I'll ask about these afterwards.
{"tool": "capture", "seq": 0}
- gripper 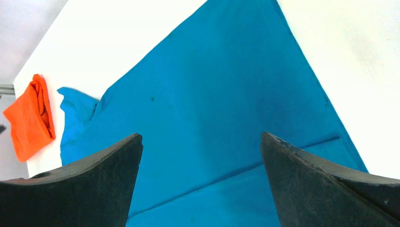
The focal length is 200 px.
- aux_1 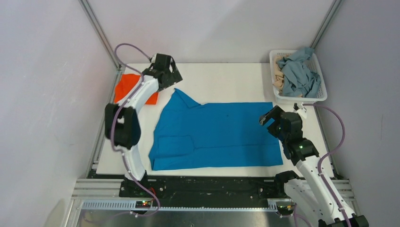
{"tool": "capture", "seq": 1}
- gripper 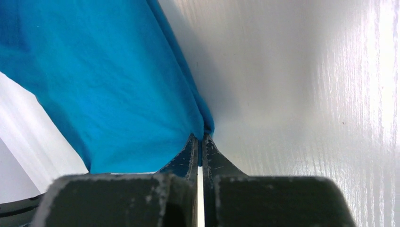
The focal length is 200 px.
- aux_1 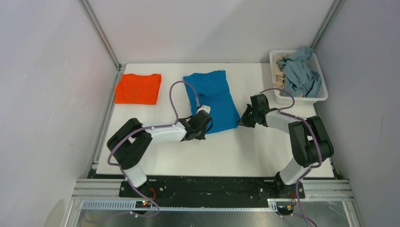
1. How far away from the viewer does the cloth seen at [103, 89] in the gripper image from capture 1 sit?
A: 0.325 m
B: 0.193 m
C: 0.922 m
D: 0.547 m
B
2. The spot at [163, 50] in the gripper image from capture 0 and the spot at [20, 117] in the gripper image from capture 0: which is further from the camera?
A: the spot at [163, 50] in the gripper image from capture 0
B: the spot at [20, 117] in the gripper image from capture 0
B
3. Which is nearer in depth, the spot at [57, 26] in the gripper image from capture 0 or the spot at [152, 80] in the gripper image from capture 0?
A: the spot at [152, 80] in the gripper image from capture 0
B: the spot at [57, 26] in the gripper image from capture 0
A
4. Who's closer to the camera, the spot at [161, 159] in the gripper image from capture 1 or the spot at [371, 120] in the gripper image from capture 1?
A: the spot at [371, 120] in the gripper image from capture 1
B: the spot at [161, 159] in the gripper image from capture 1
A
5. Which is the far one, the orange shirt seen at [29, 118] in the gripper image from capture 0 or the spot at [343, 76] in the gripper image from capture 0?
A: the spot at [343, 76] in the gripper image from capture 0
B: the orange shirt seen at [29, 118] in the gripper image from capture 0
B
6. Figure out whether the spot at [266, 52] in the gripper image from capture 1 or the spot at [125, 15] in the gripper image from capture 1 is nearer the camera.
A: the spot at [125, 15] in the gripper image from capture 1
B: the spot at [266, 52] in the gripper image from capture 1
B
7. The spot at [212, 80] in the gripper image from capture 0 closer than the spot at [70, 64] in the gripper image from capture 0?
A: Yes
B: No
A
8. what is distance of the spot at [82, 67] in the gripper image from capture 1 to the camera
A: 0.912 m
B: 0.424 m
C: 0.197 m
C
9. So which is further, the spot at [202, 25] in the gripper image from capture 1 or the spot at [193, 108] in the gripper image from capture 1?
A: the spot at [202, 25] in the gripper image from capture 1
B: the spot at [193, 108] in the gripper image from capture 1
B
